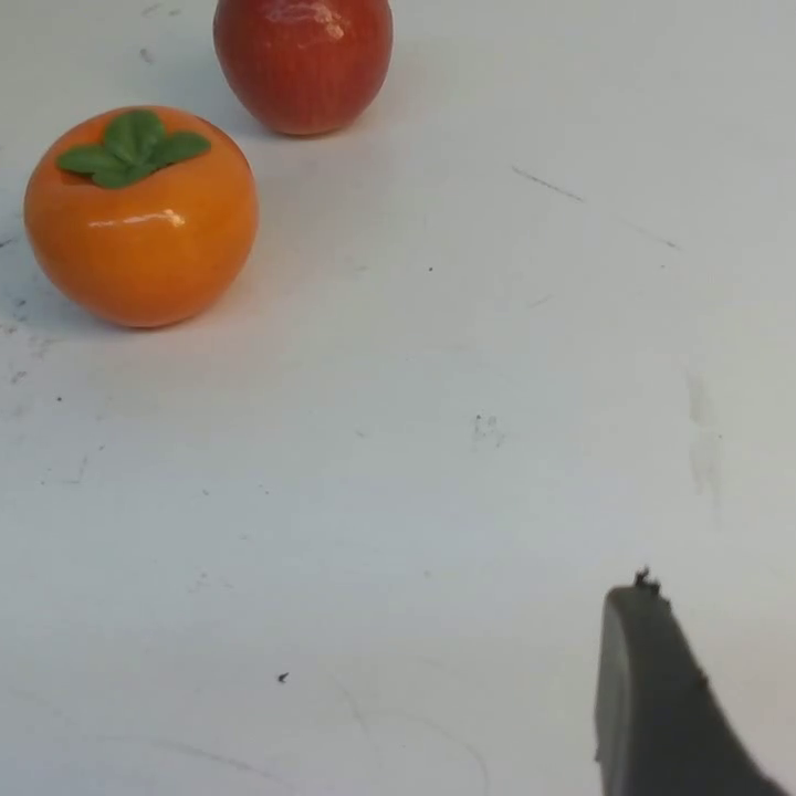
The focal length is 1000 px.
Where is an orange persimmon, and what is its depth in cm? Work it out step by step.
Position in the image: (140, 191)
Endpoints: (46, 151), (238, 273)
Size in pixels = √((238 - 46)² + (273 - 151)²) = 227 px
Real size ≈ 8.0 cm
Depth = focal length × real size / size in pixels = 1000 × 8.0 / 227 = 35.2 cm
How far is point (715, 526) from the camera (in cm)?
28.3
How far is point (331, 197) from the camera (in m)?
0.43
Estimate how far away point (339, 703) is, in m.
0.25
